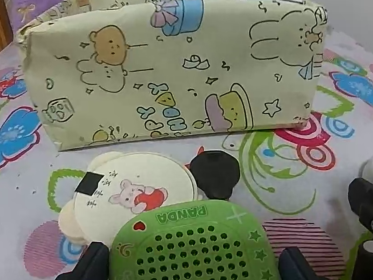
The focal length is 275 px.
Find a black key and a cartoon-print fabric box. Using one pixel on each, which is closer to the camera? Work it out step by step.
Black key: at (216, 170), depth: about 17.1 cm
Cartoon-print fabric box: at (171, 68), depth: about 15.1 cm
Depths: 15.1 < 17.1
Answer: cartoon-print fabric box
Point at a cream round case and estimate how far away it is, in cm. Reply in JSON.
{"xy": [131, 195], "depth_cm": 15.1}
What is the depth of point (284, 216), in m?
0.150
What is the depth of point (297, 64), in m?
0.158
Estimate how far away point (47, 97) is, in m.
0.154
